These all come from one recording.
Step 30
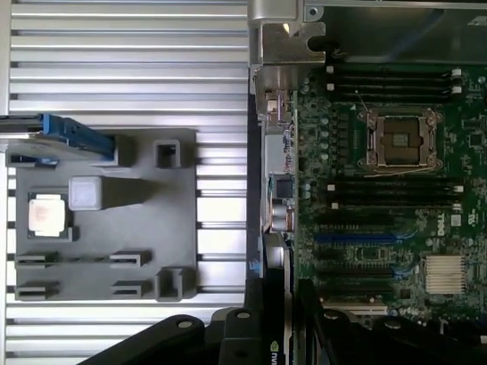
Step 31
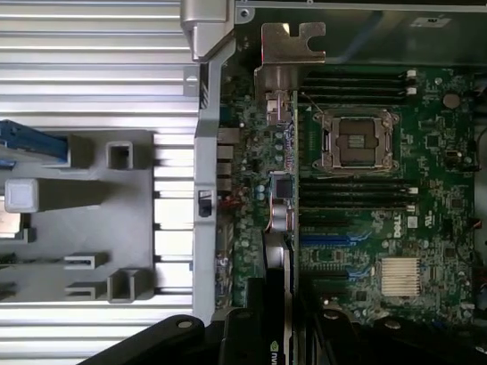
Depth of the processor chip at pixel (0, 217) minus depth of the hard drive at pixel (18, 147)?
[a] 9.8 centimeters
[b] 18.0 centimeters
a

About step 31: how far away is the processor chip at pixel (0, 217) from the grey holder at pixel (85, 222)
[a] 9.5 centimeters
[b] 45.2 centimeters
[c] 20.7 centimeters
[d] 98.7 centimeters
a

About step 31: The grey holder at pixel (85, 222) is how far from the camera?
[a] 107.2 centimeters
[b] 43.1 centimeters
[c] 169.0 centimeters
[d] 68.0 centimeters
b

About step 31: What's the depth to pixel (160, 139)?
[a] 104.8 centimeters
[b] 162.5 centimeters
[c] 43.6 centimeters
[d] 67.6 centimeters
c

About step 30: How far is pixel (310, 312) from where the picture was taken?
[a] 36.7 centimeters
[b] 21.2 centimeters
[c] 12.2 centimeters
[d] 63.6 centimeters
c

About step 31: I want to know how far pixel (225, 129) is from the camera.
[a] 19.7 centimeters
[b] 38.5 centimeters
b

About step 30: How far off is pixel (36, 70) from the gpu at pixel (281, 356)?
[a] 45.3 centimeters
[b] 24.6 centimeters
a

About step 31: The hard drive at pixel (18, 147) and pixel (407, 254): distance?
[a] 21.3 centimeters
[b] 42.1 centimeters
b

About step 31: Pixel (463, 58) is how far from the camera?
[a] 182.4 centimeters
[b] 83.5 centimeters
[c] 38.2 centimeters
c

